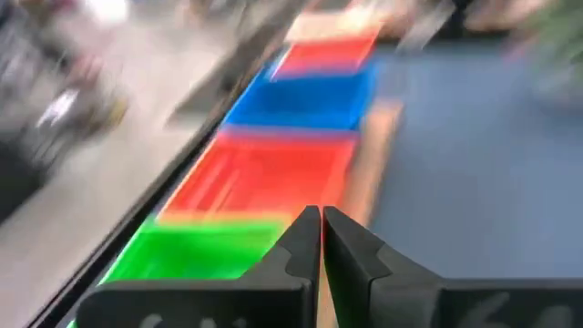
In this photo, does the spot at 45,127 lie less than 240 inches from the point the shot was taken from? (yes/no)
Yes.
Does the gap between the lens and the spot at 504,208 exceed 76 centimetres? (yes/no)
No.
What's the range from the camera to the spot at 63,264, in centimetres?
162.8 centimetres.
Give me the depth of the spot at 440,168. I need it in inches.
14.4 inches.
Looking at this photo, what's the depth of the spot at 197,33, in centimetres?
391.5 centimetres.
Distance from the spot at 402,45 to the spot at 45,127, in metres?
3.471 metres.
